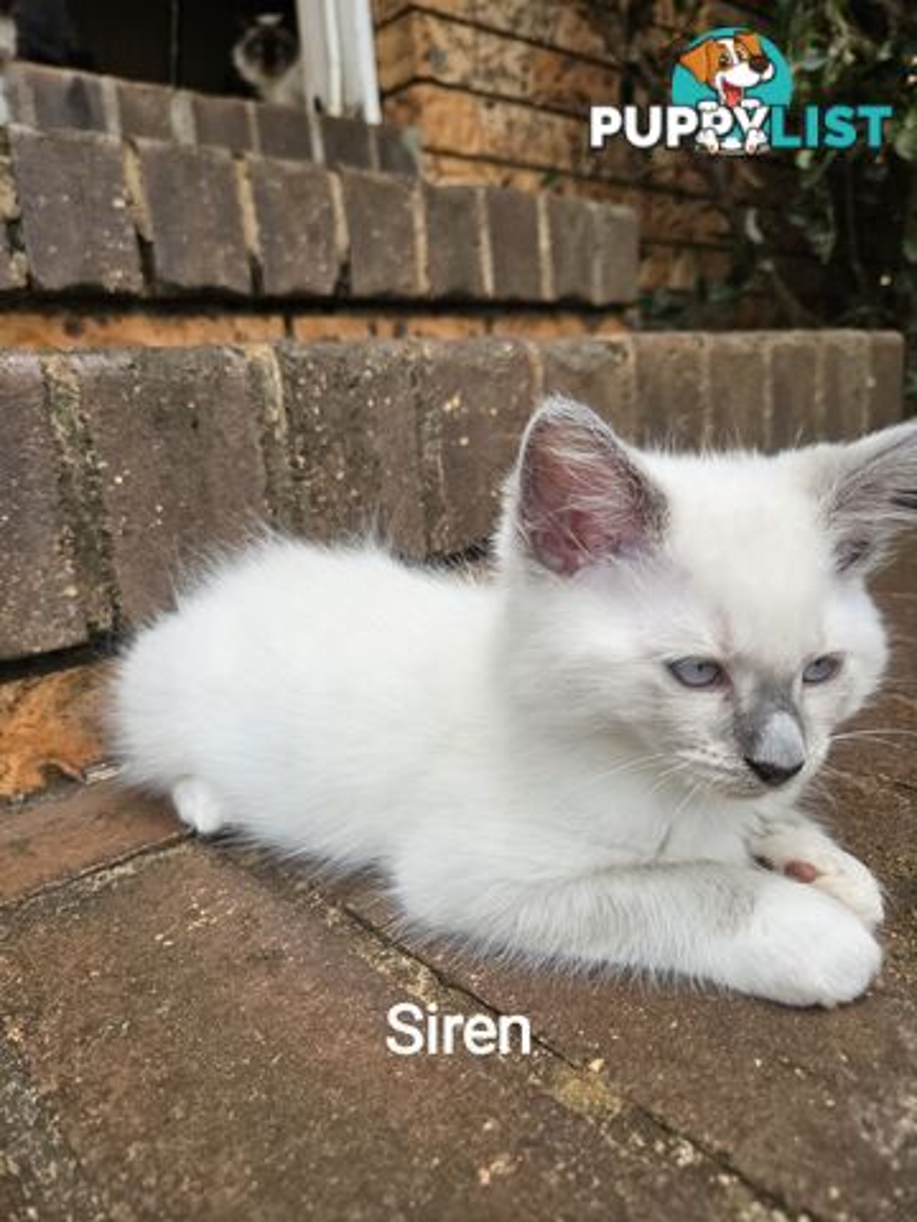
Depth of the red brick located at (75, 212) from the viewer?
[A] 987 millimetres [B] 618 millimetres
[A] 987 millimetres
